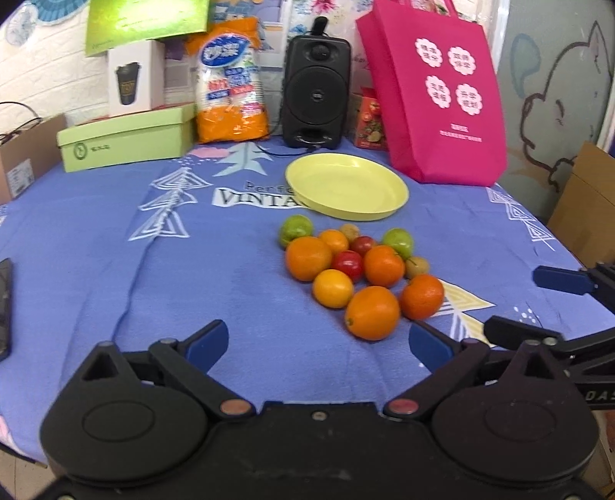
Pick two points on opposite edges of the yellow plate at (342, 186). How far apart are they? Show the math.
Real span ≈ 18.2 cm
Opposite edges: (285, 172), (406, 202)
Span in pixels = √((406 − 285)² + (202 − 172)²) = 125 px
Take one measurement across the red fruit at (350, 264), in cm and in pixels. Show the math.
Real span ≈ 3.0 cm
Opposite edges: (336, 254), (362, 272)
Span in pixels = √((362 − 336)² + (272 − 254)²) = 32 px
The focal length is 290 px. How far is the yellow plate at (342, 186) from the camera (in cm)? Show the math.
Distance from the camera = focal length × real span ÷ span in pixels = 290 × 18.2 ÷ 125 = 42.2 cm
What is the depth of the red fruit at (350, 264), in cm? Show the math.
Distance from the camera = focal length × real span ÷ span in pixels = 290 × 3.0 ÷ 32 = 27.2 cm
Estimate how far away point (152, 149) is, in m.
0.43
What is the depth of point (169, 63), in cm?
46.2
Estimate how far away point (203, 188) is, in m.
0.38
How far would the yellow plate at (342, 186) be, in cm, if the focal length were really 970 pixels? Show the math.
Distance from the camera = focal length × real span ÷ span in pixels = 970 × 18.2 ÷ 125 = 141.2 cm
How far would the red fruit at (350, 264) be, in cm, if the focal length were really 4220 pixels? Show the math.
Distance from the camera = focal length × real span ÷ span in pixels = 4220 × 3.0 ÷ 32 = 395.6 cm
